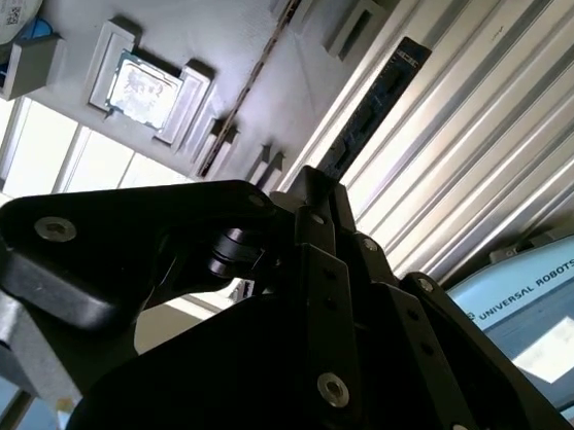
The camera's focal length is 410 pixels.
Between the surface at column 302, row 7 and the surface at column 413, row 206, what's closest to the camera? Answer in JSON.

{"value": "surface at column 302, row 7"}

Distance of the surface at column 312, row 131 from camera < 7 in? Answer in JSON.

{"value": false}

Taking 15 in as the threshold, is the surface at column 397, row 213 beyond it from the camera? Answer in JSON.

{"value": false}

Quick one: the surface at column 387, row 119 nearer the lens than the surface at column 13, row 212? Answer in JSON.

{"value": false}

